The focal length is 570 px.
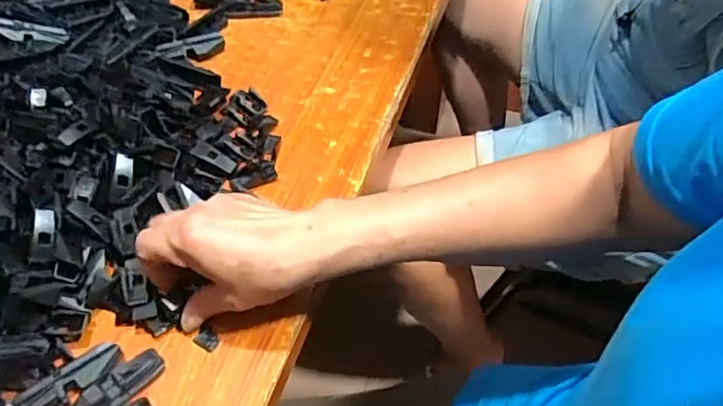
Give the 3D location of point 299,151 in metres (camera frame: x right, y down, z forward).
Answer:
(-0.057, -0.048, 0.533)

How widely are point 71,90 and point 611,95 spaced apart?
568 mm

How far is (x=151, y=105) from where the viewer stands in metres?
0.536

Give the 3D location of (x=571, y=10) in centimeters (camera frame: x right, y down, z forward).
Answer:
(30.5, -27.8, 84.9)

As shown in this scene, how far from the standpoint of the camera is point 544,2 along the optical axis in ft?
2.832

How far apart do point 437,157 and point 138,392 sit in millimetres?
423

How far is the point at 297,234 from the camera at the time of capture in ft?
1.203

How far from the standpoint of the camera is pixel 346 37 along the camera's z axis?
0.649 metres

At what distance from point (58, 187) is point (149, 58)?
0.190m

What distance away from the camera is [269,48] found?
63.6 centimetres

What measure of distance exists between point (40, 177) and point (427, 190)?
315 millimetres

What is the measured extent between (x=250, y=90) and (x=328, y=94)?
0.256 feet

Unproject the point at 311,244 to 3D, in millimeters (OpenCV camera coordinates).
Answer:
(-32, 27, 363)

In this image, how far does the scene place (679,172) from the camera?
11.73 inches

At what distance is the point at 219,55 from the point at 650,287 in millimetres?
486

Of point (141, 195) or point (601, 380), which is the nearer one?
point (601, 380)

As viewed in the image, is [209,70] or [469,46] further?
[469,46]

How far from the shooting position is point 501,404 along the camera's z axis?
490mm

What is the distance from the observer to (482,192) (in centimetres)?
37.9

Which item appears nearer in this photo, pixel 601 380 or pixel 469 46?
pixel 601 380

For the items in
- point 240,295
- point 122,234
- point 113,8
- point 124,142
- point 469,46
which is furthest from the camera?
point 469,46

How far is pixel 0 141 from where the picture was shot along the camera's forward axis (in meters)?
0.495

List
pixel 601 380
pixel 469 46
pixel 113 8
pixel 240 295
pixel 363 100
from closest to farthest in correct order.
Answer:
pixel 601 380 → pixel 240 295 → pixel 363 100 → pixel 113 8 → pixel 469 46
